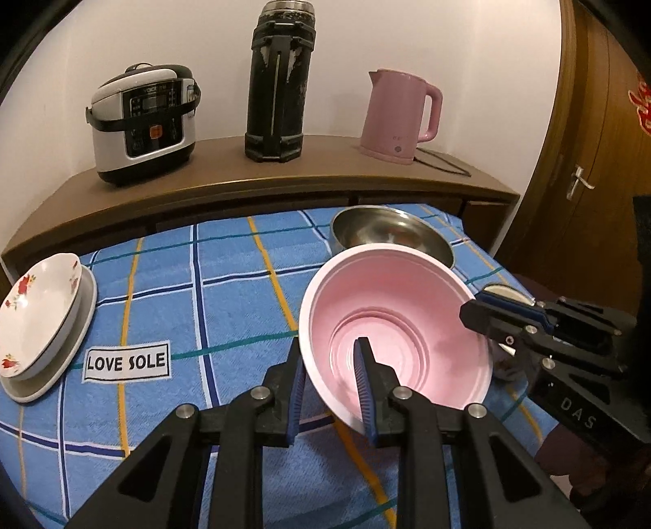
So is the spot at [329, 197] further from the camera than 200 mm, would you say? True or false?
true
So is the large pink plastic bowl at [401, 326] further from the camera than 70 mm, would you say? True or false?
true
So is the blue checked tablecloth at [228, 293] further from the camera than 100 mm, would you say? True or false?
true
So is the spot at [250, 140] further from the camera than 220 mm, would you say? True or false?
true
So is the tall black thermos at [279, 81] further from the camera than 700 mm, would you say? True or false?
false
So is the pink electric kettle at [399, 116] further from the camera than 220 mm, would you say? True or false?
true
